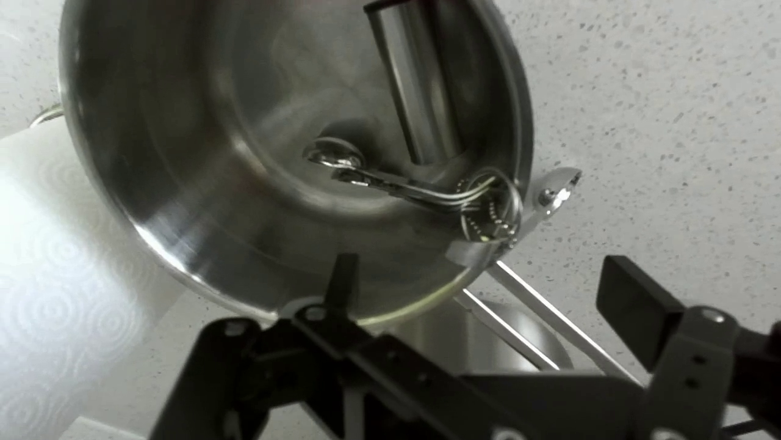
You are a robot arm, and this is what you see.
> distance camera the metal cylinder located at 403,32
About 19.4 cm.
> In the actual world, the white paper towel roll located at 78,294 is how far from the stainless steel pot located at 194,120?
roughly 10.3 cm
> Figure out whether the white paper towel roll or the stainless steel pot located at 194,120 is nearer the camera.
Pretty sure it's the white paper towel roll.
